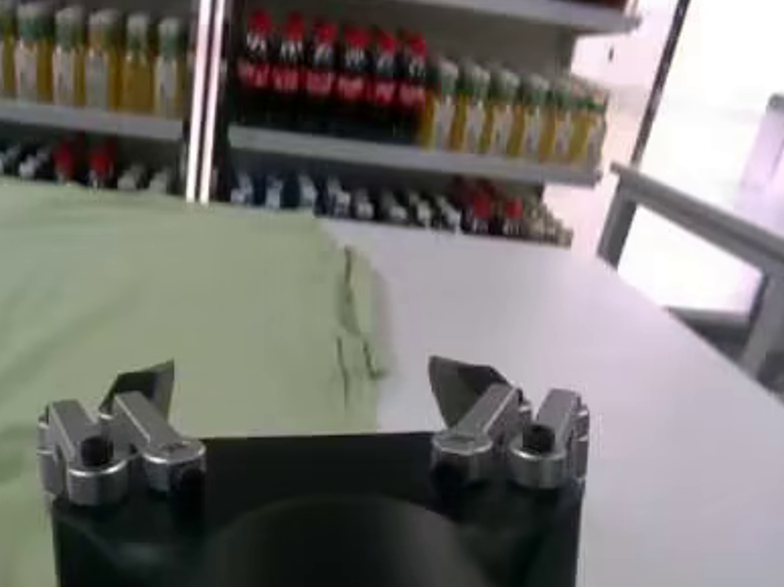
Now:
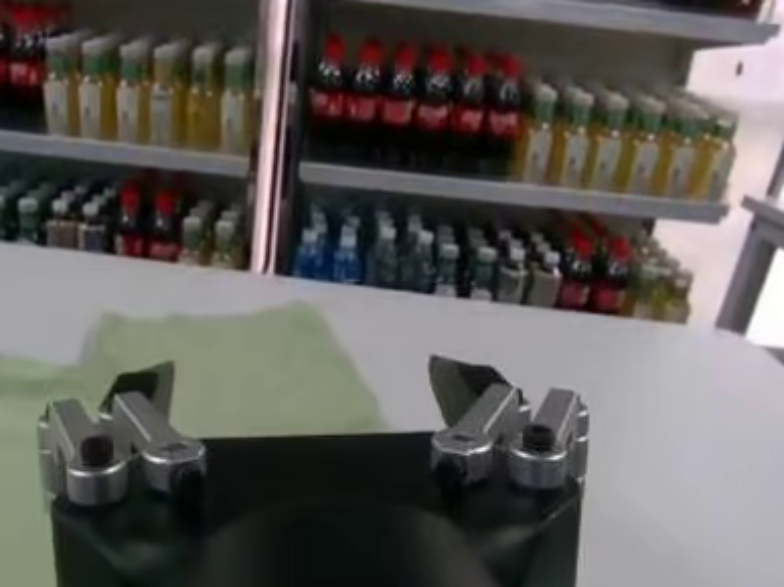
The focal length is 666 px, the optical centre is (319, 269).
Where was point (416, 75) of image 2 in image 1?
[335, 50]
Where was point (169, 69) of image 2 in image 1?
[104, 36]
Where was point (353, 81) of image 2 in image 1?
[278, 54]
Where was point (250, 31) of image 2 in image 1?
[182, 4]
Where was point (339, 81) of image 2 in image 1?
[265, 54]
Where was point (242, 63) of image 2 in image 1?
[175, 33]
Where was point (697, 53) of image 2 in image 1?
[577, 40]
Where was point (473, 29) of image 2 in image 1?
[385, 10]
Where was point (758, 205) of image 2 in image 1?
[624, 170]
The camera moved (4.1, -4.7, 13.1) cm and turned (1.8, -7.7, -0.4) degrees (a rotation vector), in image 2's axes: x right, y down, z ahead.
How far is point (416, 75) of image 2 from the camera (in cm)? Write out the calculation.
Match in image 1: (335, 50)
Lens distortion: small
Corrected for the turn = (335, 50) rotated by (-1.8, 7.7, 0.4) degrees = (426, 71)
Disparity in x = 426 - 416 = 10 px
Pixels from centre = 426 - 319 = 107 px
Depth = (focal length × move right - pixels from centre × move ahead) / disparity = (666 × 4.1 - 107 × 13.1) / 10 = (2730.6 - 1401.7) / 10 = 1328.9 / 10 = 132.9 cm
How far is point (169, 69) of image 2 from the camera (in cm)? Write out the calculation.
Match in image 1: (104, 36)
Lens distortion: small
Corrected for the turn = (104, 36) rotated by (-1.8, 7.7, 0.4) degrees = (202, 65)
Disparity in x = 202 - 169 = 33 px
Pixels from centre = 202 - 319 = -117 px
Depth = (focal length × move right - pixels from centre × move ahead) / disparity = (666 × 4.1 - (-117) × 13.1) / 33 = (2730.6 - (-1532.7)) / 33 = 4263.3 / 33 = 129.2 cm
